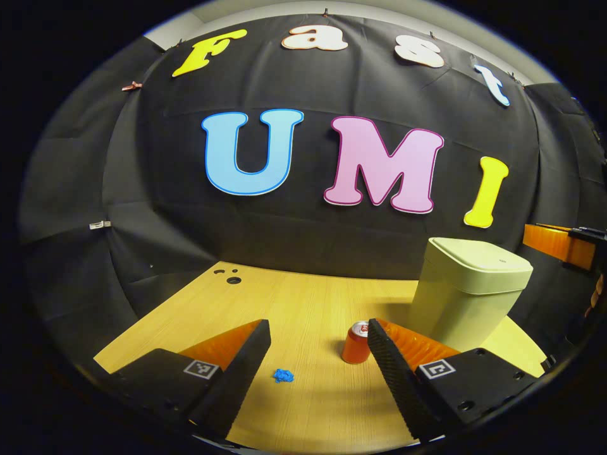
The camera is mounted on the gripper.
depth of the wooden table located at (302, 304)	576 mm
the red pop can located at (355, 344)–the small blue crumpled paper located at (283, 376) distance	162 mm
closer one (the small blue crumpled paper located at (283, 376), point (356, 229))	the small blue crumpled paper located at (283, 376)
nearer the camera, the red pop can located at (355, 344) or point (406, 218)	the red pop can located at (355, 344)
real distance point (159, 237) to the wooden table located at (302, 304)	631 mm
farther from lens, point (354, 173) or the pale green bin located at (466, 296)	point (354, 173)
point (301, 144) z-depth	557 mm
